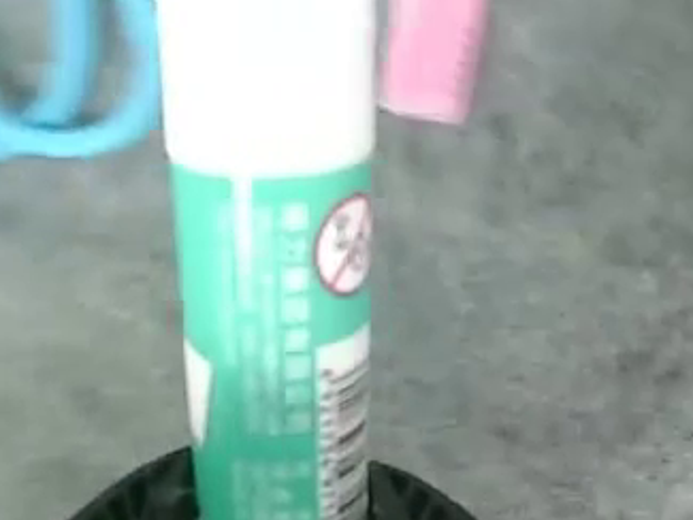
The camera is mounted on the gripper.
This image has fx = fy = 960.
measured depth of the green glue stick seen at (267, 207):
10.1 cm.
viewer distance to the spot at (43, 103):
21.5 cm.
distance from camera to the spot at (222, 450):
11.3 cm.
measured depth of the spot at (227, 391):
11.0 cm.
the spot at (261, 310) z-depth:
10.5 cm.
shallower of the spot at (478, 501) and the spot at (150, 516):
The spot at (150, 516).
